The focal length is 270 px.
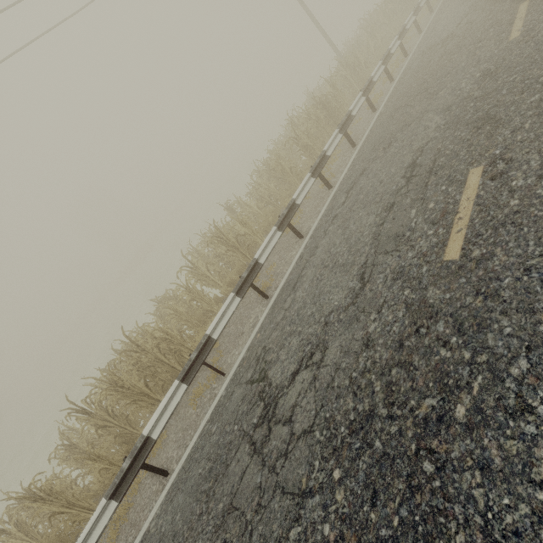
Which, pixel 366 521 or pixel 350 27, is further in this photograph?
pixel 350 27

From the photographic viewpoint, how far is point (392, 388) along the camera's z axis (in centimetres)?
291

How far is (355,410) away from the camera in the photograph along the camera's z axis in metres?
3.05

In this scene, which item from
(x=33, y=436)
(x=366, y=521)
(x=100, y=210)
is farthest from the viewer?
(x=100, y=210)

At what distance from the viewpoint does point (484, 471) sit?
205 centimetres

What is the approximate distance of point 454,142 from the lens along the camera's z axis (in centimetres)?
484

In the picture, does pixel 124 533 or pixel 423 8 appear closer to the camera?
pixel 124 533

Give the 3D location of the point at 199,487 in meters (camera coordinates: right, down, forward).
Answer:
(-1.08, 3.27, 4.11)

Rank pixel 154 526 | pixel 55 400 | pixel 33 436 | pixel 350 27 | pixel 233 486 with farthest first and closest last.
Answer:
pixel 350 27, pixel 55 400, pixel 33 436, pixel 154 526, pixel 233 486

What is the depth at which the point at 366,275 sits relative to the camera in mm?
4332

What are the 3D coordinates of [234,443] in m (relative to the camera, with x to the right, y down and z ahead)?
(-0.56, 2.63, 4.15)

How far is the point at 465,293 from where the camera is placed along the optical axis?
2.99 m

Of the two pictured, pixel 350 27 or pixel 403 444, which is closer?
pixel 403 444

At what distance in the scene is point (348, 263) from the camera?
489cm

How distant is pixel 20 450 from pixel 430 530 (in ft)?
104

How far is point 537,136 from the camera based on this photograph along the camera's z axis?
3635 millimetres

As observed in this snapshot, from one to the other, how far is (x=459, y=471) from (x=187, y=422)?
528cm

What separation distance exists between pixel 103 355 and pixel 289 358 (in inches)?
915

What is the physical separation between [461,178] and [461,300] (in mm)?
2246

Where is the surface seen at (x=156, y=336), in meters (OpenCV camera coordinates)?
(-3.26, 1.84, 7.70)

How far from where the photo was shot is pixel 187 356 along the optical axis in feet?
24.5
